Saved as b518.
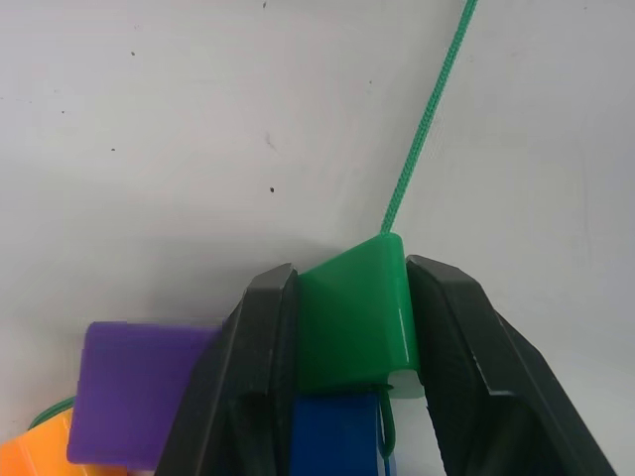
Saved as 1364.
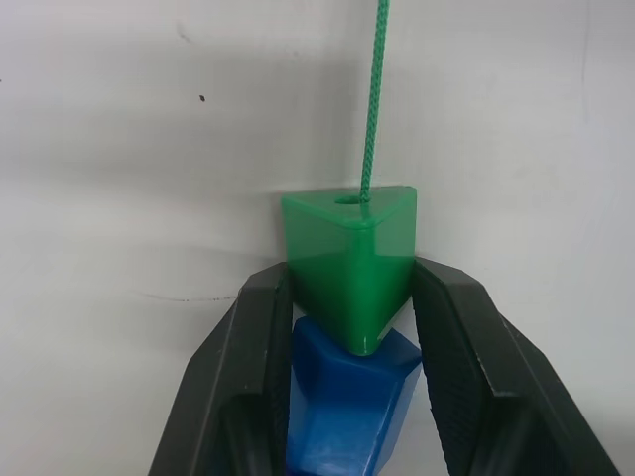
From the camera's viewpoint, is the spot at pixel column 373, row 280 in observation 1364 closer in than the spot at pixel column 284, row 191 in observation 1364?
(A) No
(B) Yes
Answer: (B) Yes
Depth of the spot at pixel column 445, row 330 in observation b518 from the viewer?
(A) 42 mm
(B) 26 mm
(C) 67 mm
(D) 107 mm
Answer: (C) 67 mm
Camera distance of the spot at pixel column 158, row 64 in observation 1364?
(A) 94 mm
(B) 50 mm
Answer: (A) 94 mm
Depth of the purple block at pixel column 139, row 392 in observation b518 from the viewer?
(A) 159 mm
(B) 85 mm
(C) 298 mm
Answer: (B) 85 mm
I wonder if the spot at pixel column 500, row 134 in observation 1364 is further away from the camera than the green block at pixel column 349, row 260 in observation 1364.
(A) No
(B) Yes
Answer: (B) Yes
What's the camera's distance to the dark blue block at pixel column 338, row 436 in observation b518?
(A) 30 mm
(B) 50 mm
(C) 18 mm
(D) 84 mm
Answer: (D) 84 mm
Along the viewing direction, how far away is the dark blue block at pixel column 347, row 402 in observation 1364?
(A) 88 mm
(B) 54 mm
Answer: (A) 88 mm
